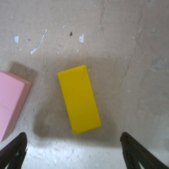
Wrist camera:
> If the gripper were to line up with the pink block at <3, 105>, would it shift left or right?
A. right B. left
B
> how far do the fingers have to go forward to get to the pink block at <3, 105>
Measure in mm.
14 millimetres
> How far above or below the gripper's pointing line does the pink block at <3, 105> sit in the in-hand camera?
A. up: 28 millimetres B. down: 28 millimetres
A
